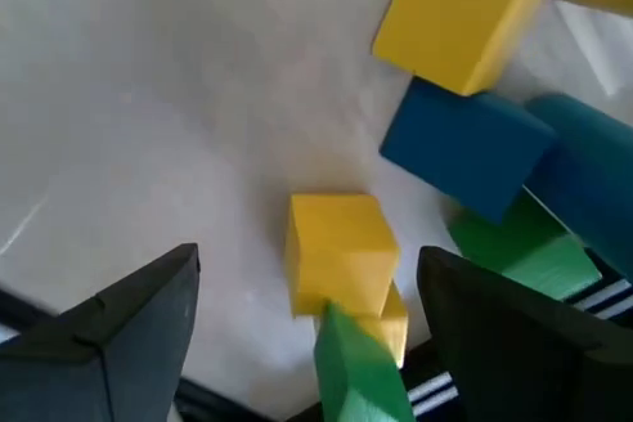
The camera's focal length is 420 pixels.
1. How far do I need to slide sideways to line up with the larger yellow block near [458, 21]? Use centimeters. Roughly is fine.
right 4
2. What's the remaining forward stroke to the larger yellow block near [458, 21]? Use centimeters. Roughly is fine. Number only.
2
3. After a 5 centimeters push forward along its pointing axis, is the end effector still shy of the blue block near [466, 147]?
No
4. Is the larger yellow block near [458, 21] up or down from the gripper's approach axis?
up
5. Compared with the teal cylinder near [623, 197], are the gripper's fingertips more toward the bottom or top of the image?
Bottom
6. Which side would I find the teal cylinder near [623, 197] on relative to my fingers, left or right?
right
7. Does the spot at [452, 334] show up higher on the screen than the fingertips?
No
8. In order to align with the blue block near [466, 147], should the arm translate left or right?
right
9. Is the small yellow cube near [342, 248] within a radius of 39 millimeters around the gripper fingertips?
Yes
